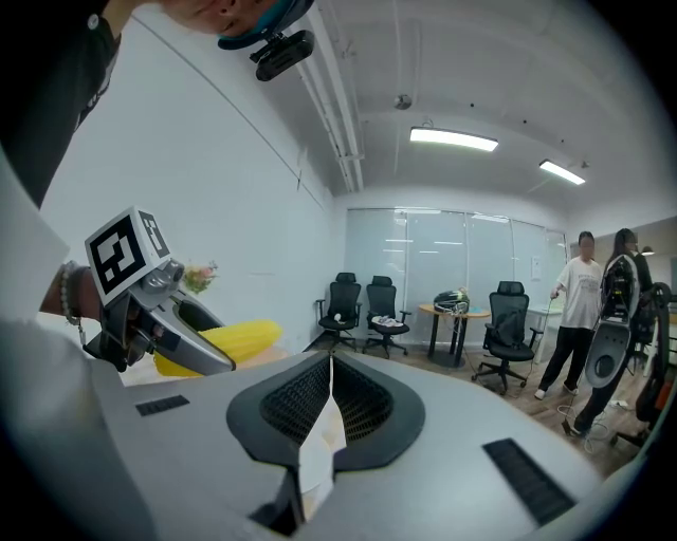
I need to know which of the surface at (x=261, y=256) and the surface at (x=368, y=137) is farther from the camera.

The surface at (x=368, y=137).

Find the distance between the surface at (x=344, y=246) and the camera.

Roughly 260 centimeters.

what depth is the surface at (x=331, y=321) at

Roughly 206 centimeters.

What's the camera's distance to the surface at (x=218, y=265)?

Roughly 78 centimeters.

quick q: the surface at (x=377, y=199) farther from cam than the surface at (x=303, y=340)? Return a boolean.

True

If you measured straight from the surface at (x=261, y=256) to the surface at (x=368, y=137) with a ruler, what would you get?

Roughly 246 centimeters.

